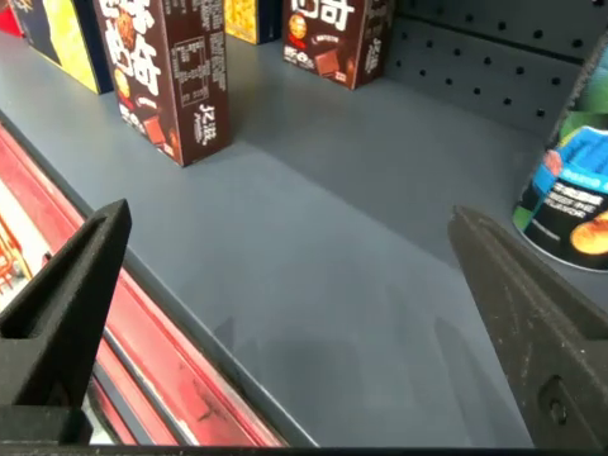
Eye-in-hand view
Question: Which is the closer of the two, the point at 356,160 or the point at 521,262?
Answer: The point at 521,262.

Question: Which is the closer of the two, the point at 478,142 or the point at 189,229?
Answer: The point at 189,229.

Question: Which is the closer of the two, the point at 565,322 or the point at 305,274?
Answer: The point at 565,322.

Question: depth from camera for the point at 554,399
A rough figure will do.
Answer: 85mm.

